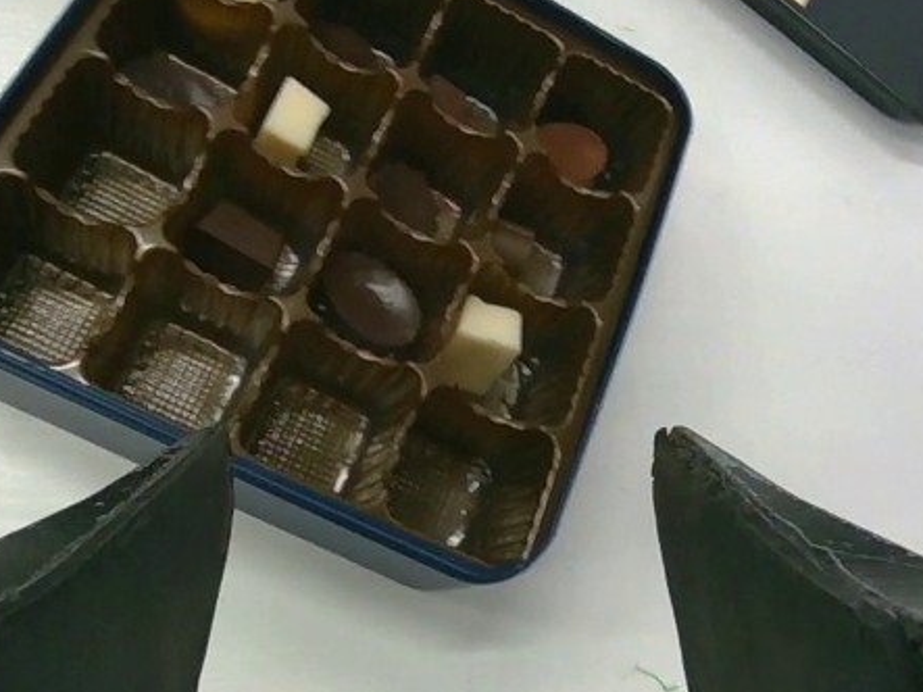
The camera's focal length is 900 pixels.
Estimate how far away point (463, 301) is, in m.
0.277
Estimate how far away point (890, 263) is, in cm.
38.8
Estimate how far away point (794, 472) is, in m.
0.342
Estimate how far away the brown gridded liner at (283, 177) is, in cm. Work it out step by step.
Physical size ≈ 17.6 cm
Opposite edges: (53, 67), (611, 334)
Apparent size = √((611 − 53)² + (334 − 67)²) = 619 px
Depth = focal length × physical size / apparent size = 900 × 17.6 / 619 = 25.6 cm
